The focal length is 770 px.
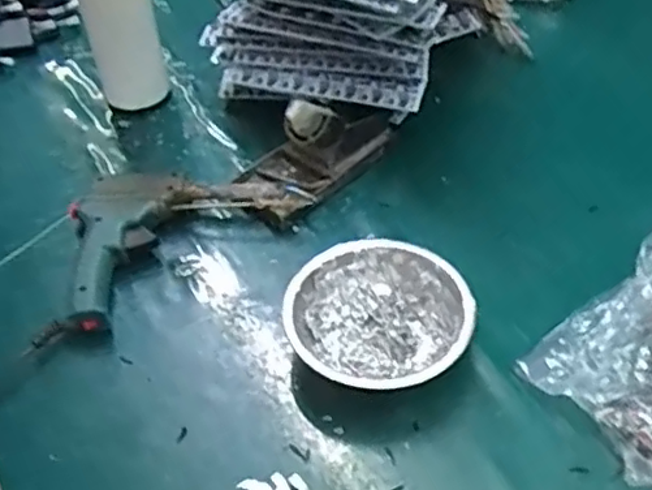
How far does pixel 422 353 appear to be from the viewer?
1.804ft

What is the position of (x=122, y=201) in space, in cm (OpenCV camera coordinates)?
(-17.1, -3.7, 64.4)

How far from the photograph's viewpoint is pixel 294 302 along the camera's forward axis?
0.55 metres

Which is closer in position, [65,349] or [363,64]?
[65,349]

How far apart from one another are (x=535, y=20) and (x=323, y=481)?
0.56 m

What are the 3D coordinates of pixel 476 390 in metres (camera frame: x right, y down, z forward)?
(0.108, 0.103, 0.546)

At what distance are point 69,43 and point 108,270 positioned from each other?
36.2 cm

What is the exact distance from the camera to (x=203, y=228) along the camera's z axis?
659 millimetres

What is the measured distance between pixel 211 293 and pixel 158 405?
11.1 cm

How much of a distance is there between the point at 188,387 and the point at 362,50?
331mm

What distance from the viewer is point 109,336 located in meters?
0.58

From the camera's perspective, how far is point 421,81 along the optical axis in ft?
2.30

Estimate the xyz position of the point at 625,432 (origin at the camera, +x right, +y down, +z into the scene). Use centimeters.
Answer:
(19.3, 12.0, 49.5)

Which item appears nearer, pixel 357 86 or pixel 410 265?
pixel 410 265

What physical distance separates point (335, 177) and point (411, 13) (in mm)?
150

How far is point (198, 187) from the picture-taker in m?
0.65

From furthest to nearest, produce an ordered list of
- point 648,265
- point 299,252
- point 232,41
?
point 232,41 > point 299,252 > point 648,265

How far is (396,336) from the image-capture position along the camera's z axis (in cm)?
56.2

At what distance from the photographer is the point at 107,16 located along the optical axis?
3.379 ft

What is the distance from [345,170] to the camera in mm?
677

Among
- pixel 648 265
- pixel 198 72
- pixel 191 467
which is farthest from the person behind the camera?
pixel 198 72

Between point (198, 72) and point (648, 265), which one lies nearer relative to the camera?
point (648, 265)

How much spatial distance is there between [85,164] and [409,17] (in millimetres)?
327
